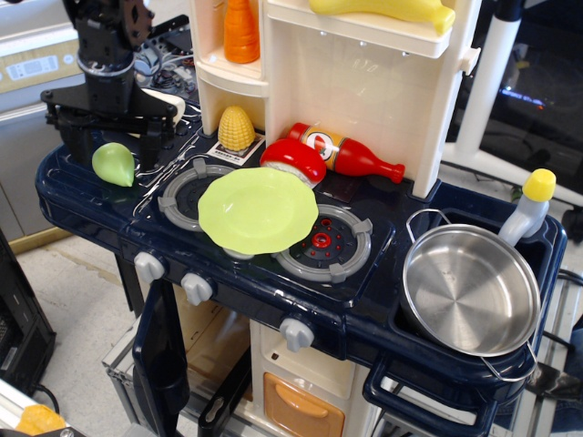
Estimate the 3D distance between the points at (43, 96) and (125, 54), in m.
0.08
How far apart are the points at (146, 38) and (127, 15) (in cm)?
4.5
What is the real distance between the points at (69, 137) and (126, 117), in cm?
4.7
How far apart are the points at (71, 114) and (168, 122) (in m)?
0.08
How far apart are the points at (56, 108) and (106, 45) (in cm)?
9.7
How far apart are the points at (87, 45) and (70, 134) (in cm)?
8.8
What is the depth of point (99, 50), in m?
0.38
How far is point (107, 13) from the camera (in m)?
0.38
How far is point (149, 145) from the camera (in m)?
0.46
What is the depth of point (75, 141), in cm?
45.0
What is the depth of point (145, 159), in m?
0.47
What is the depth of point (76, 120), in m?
0.44
